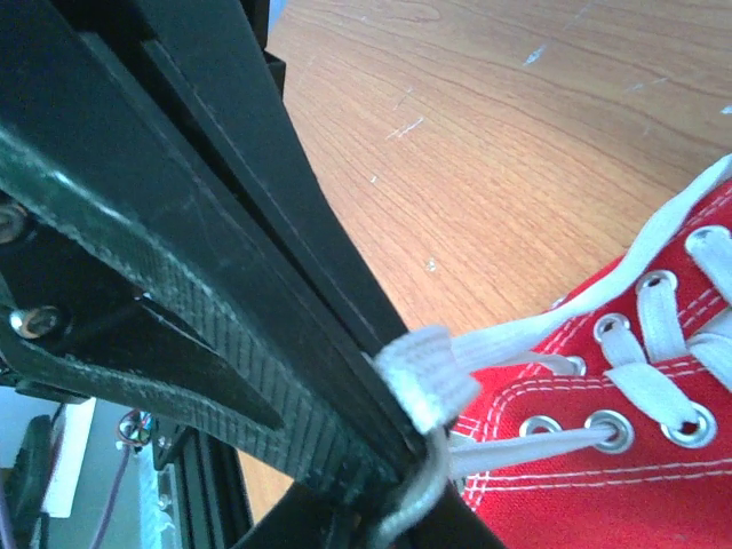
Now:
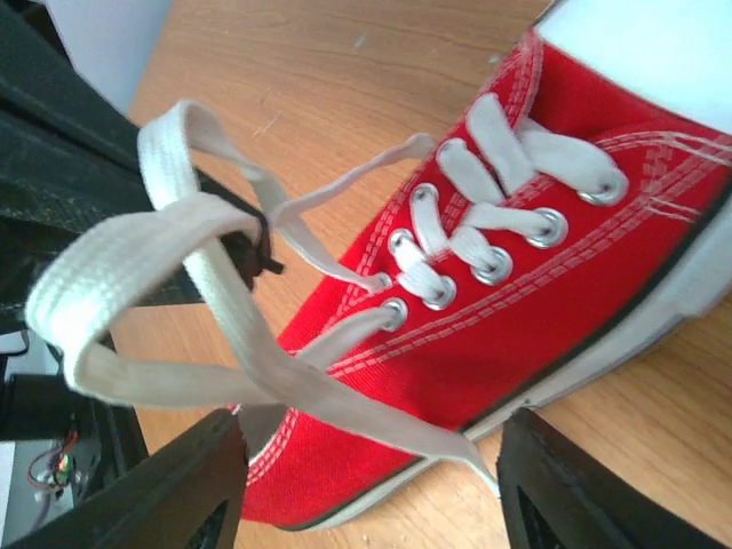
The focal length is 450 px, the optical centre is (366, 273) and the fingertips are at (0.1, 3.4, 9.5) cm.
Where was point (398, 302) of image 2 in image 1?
[618, 418]
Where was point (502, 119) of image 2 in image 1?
out of view
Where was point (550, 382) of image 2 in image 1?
out of view
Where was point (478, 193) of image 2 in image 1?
out of view
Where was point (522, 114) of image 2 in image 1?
out of view
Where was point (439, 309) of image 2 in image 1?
[690, 448]
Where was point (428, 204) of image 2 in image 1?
[664, 294]
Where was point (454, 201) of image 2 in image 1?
[705, 299]
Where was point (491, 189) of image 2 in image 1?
out of view
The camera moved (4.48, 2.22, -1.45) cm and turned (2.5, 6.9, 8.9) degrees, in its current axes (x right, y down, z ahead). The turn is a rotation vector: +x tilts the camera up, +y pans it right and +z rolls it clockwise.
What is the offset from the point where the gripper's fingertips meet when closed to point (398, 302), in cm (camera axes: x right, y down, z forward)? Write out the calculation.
In image 1: (618, 418)
Lens distortion: small
Corrected for the turn = (618, 418) rotated by (-2.5, -6.9, -8.9) degrees = (573, 396)
Parallax in x = 573 - 398 = 175 px
Pixels from centre = 573 - 366 = 207 px
Depth = (focal length * move right - pixels from centre * move ahead) / parallax = (450 * 4.48 - 207 * (-1.45)) / 175 = (2016 - (-300.15)) / 175 = 2316.15 / 175 = 13.2 cm
Right of the camera = (x - centre x) * depth / focal length = (398 - 366) * 13.2 / 450 = 0.9 cm
Down from the camera = (y - centre y) * depth / focal length = (302 - 273) * 13.2 / 450 = 0.9 cm
Offset = (right, down, depth) - fingertips = (0.9, 0.9, 13.2) - (0.1, 3.4, 9.5) = (0.8, -2.5, 3.7) cm
If I closed now, would that point be between the fingertips? no
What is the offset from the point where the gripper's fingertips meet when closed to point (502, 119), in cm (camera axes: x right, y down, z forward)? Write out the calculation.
In image 1: out of view, so can't triangulate
Depth by eye ~ 12.5 cm
Right of the camera = (x - centre x) * depth / focal length = (502 - 366) * 12.5 / 450 = 3.8 cm
Down from the camera = (y - centre y) * depth / focal length = (119 - 273) * 12.5 / 450 = -4.3 cm
Offset = (right, down, depth) - fingertips = (3.8, -4.3, 12.5) - (0.1, 3.4, 9.5) = (3.7, -7.7, 3.0) cm
If I closed now, would that point be between the fingertips? no
